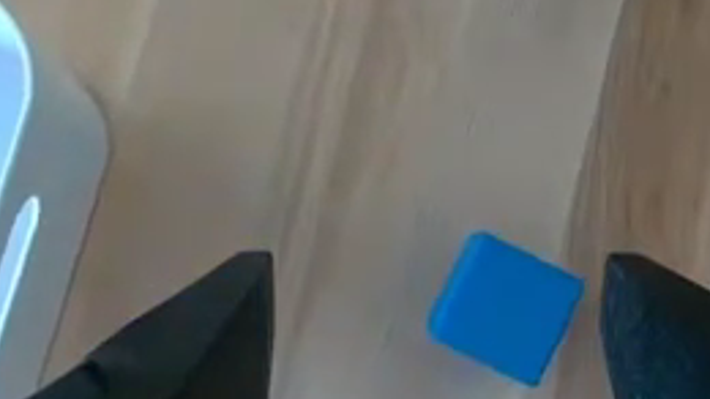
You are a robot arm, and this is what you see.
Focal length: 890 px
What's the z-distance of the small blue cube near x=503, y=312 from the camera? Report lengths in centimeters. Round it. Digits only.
23
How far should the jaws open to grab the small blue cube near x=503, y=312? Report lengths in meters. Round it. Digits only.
0.03
